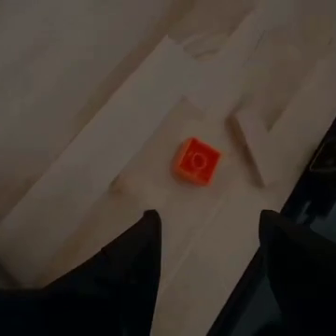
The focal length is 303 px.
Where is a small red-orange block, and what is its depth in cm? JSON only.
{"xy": [197, 159], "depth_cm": 26.1}
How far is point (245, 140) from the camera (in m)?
0.291
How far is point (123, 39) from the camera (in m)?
0.268
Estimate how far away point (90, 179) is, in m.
0.251
